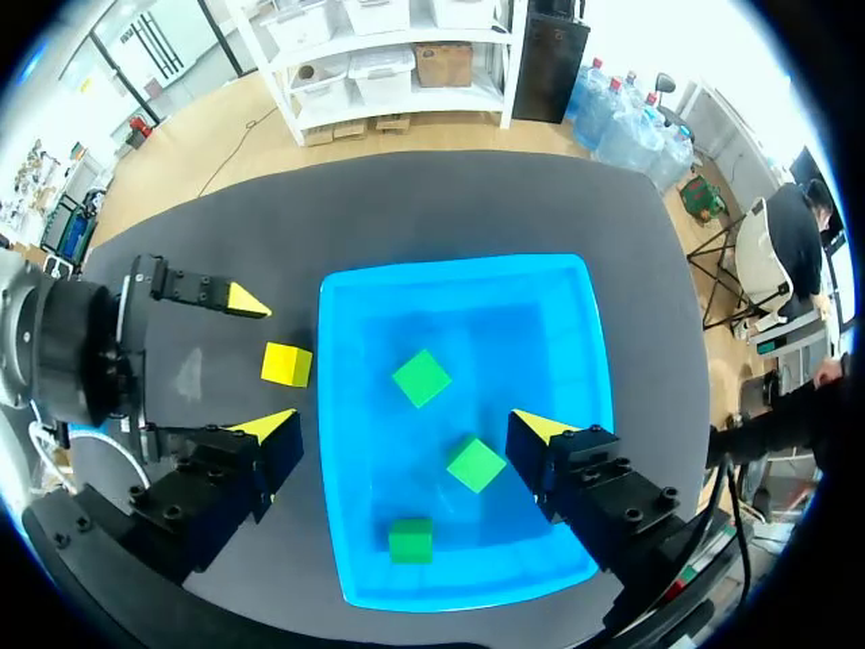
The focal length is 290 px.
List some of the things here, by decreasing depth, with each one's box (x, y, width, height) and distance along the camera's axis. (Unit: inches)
- white shelf: [297, 70, 207, 60], 42.4 in
- clear plastic water bottle: [573, 77, 50, 74], 35.0 in
- blue plastic tray: [318, 254, 294, 358], 8.5 in
- yellow cube: [261, 342, 51, 46], 7.9 in
- green cube: [393, 349, 58, 59], 7.2 in
- green cube: [447, 438, 58, 56], 6.4 in
- green cube: [389, 519, 43, 45], 6.1 in

